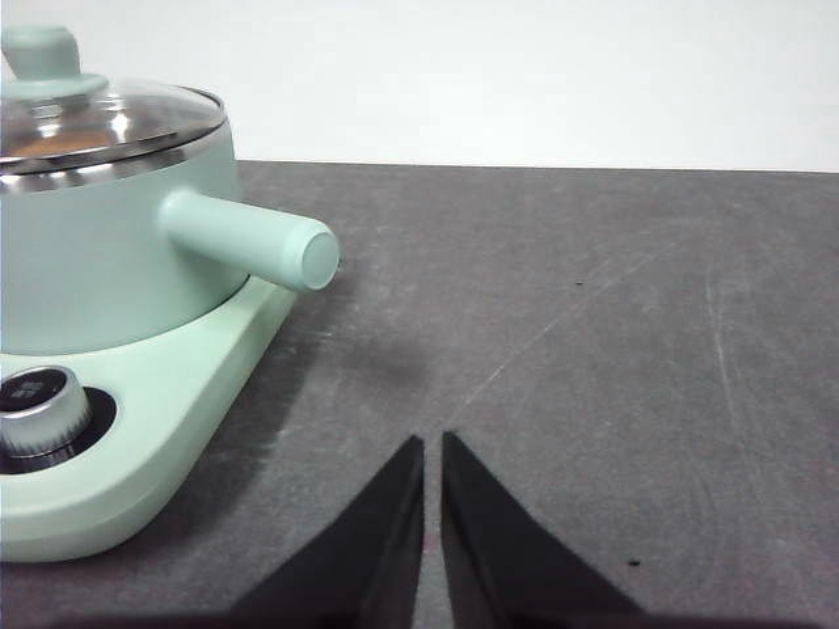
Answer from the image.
Not the length, the width: how wide is the handle seen at (290, 249)? Roughly is fine. Say it as you would aloud. three centimetres
From this vantage point, how far off is the handle seen at (290, 249)? Roughly is fine. Say it as you would aloud. twenty-four centimetres
Camera-wise, the small knob seen at (45, 409) or the lid seen at (68, 118), which is closer? the small knob
